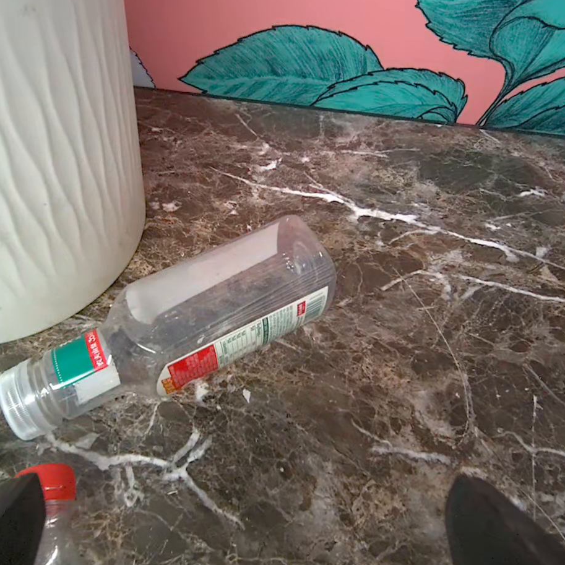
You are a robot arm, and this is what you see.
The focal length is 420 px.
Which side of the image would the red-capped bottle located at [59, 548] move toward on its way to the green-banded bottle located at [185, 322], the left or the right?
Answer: right
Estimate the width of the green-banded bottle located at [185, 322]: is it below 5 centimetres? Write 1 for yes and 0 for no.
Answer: 0
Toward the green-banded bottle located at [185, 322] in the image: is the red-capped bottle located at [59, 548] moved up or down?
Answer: up
